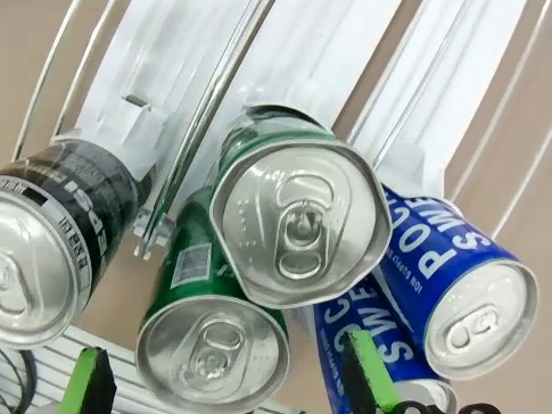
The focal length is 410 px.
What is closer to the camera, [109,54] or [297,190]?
[297,190]

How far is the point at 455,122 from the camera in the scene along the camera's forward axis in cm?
24.8

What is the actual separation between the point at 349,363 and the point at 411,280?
1.69 inches

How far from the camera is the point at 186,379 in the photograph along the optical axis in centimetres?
12.6

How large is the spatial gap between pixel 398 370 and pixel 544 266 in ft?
0.805

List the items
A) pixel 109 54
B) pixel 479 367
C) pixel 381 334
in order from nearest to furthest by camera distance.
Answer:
pixel 479 367, pixel 381 334, pixel 109 54

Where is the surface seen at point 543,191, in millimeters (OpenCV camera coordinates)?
(212, -16, 281)

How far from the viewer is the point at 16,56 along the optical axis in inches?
8.30

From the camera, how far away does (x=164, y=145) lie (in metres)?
0.232

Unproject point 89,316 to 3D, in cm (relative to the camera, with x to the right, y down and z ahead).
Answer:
(-13.5, 7.8, 27.1)

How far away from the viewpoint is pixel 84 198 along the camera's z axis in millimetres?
122

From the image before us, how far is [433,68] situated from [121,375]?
0.469 m

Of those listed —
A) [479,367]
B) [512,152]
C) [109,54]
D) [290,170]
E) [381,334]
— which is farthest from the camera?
[512,152]

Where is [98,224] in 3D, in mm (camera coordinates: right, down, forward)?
(-56, 5, 123)

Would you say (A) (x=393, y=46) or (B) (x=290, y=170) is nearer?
(B) (x=290, y=170)

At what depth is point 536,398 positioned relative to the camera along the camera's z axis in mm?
361

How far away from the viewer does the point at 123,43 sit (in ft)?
0.698

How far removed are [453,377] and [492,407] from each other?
1.99 inches

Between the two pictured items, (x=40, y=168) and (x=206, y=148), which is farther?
(x=206, y=148)

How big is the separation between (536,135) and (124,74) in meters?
0.285

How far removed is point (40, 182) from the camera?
0.108m

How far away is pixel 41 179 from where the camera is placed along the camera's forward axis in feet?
0.362

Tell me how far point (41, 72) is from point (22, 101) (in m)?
0.023
